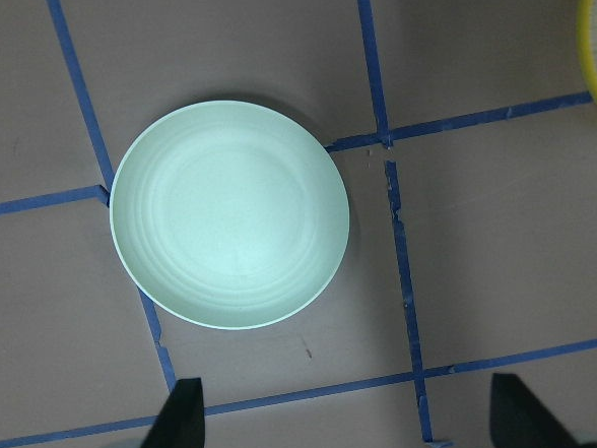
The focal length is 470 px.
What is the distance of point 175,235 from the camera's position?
421mm

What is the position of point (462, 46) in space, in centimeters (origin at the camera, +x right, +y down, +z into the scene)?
(13.4, -14.5, 38.1)

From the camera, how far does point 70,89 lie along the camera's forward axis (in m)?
0.39

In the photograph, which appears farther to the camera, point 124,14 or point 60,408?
point 60,408

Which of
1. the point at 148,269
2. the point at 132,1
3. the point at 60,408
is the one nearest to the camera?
the point at 132,1

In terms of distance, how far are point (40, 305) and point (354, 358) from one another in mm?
303

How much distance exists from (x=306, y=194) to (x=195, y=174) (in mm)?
97

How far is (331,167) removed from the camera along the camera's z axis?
1.263 ft

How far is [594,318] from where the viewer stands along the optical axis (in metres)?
0.45

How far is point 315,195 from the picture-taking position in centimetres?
40.7

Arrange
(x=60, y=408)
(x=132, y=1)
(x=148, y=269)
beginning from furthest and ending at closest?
(x=60, y=408) > (x=148, y=269) > (x=132, y=1)

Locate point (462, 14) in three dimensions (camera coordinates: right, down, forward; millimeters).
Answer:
(132, -168, 374)

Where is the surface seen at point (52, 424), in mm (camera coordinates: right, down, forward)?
(-250, 203, 483)

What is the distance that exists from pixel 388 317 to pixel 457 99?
0.21 meters

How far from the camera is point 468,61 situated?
38.4 cm

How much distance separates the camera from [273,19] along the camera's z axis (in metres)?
0.38

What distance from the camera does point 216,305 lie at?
0.43 m

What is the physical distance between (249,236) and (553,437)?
1.085 feet

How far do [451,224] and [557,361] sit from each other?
0.19m

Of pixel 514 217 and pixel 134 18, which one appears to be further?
pixel 514 217

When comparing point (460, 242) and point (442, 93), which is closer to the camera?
point (442, 93)

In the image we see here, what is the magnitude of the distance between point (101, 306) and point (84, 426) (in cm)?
13.8

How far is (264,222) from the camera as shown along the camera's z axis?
41.9 cm
